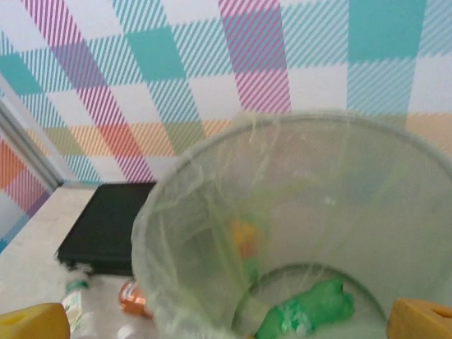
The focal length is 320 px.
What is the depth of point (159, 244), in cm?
28.9
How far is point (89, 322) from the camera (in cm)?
49.7
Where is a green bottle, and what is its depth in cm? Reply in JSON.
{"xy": [323, 304], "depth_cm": 43.7}
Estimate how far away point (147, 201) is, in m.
0.303
